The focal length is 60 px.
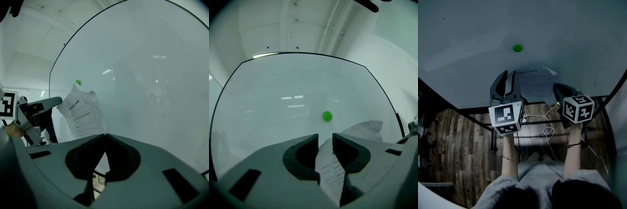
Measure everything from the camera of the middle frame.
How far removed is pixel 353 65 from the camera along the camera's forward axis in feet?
1.35

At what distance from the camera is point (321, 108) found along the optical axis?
196 mm

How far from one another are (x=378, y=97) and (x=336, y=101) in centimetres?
34.0

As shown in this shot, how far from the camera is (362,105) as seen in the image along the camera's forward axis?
222 millimetres

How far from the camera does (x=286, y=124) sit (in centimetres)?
16.5

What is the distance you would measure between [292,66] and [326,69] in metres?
0.17

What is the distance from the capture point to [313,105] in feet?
0.66

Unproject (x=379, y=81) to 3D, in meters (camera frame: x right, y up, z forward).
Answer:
(1.023, 0.366, 0.598)

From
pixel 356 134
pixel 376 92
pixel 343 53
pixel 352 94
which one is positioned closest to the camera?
pixel 356 134

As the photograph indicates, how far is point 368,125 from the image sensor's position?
17.9 centimetres

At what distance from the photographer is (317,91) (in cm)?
22.8

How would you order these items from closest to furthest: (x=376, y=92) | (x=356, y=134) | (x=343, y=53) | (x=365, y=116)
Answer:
(x=356, y=134) → (x=365, y=116) → (x=376, y=92) → (x=343, y=53)

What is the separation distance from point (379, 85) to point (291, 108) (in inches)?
27.05

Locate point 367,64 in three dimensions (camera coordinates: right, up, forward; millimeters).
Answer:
(987, 769, 763)

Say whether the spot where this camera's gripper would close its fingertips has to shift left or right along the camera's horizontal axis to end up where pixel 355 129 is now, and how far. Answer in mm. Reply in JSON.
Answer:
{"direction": "right", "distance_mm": 110}

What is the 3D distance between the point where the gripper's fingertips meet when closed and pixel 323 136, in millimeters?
62

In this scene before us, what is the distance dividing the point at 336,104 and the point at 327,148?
14.4 centimetres

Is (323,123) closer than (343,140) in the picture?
No

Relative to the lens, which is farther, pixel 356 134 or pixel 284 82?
pixel 284 82

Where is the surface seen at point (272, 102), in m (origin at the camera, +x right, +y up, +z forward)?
(-0.135, 0.007, 0.190)

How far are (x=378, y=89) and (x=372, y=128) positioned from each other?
14.44 inches

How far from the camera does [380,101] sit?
255 millimetres

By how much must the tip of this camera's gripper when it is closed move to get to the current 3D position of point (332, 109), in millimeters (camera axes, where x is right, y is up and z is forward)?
(35, 34, 90)

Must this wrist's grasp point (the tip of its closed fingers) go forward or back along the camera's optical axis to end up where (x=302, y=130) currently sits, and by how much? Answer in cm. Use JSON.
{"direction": "forward", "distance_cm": 5.4}

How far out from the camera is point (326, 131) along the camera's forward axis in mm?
165

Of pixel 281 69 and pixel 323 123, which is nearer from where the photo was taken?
pixel 323 123

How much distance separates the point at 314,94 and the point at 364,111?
8.74 inches
